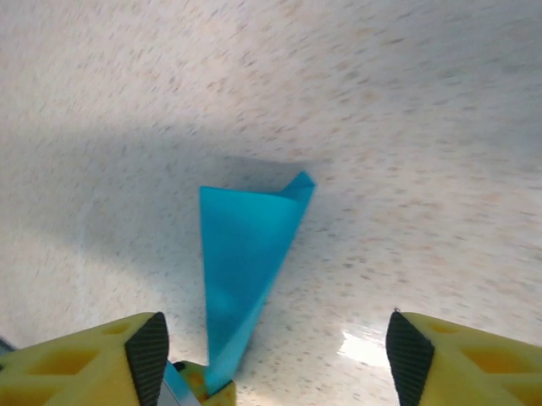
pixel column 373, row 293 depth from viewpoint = 20 centimeters
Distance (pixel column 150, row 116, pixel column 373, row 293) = 23 centimeters
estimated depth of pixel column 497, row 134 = 16 centimeters
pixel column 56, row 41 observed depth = 36 centimeters
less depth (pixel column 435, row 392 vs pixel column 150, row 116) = pixel column 435, row 392
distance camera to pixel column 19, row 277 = 46 centimeters
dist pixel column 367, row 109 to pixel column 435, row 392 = 16 centimeters
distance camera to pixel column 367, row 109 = 19 centimeters
